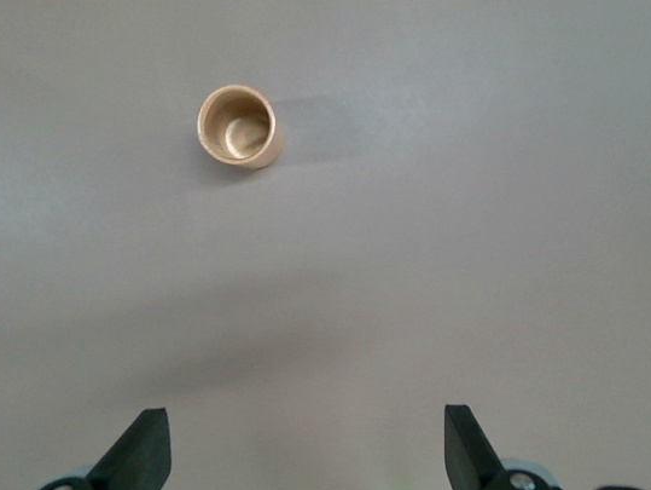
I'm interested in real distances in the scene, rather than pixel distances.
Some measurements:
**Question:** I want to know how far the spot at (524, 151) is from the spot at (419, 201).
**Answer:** 156mm

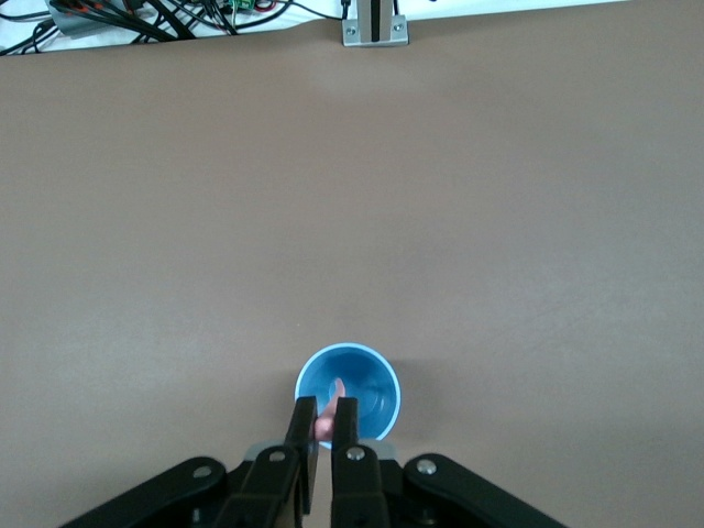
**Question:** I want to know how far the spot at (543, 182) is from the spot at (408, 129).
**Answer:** 162mm

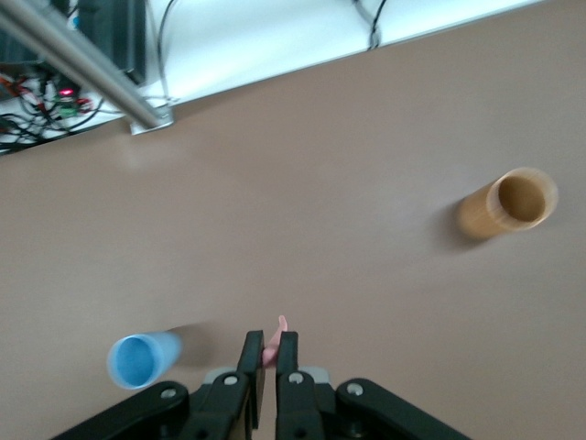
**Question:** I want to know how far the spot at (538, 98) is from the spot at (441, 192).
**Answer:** 241mm

